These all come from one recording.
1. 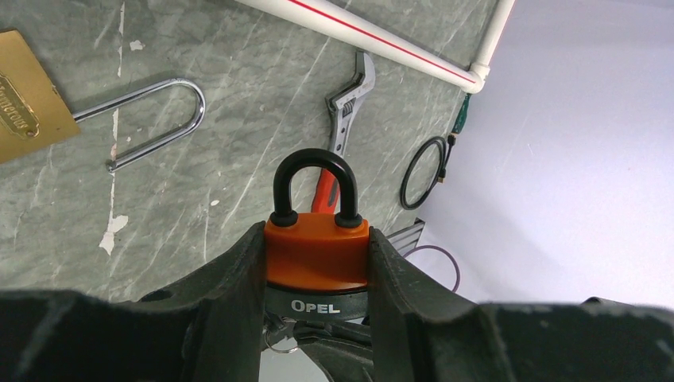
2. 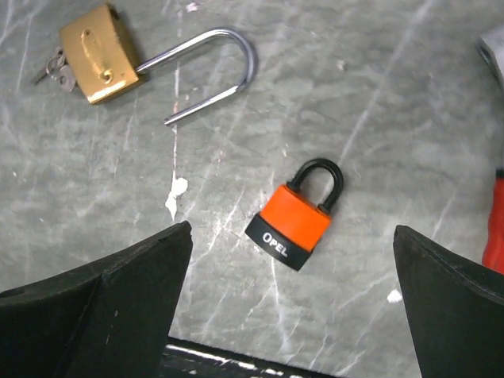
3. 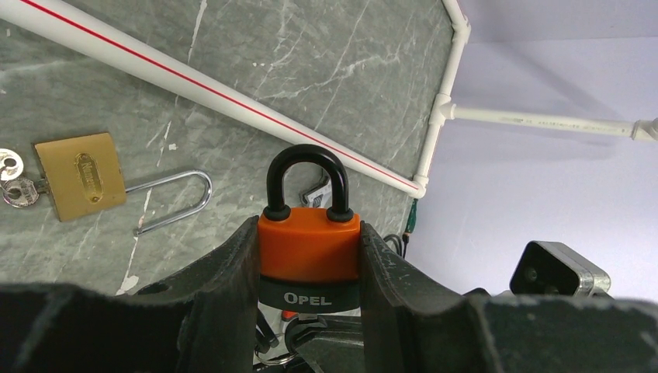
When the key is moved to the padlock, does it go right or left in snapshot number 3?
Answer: right
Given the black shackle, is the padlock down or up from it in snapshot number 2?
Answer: down
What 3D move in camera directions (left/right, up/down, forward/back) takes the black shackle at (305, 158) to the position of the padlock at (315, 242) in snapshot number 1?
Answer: 3 millimeters to the right, 31 millimeters down and 6 millimeters forward
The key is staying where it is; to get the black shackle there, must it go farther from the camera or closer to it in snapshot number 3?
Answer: farther
